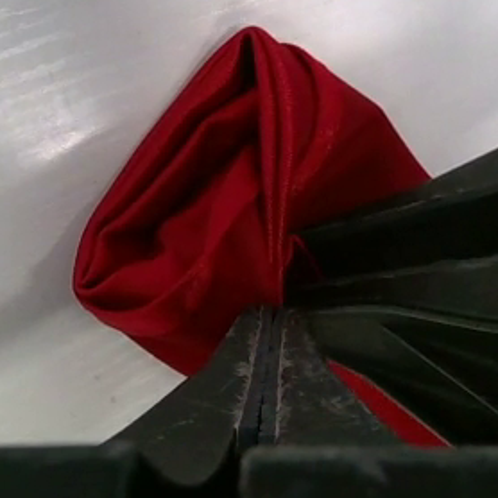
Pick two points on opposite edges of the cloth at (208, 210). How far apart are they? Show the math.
Physical size ≈ 8.1 cm
Edge pixels: (91, 311), (351, 89)
Size in the image = √((351 - 91)² + (311 - 89)²) = 342 px
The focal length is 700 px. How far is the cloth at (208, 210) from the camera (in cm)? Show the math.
Distance = focal length × physical size / size in the image = 700 × 8.1 / 342 = 16.6 cm
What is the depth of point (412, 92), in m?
0.210
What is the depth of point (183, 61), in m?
0.162
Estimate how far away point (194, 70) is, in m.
0.165
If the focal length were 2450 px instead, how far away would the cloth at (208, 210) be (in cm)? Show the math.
Distance = focal length × physical size / size in the image = 2450 × 8.1 / 342 = 58.0 cm
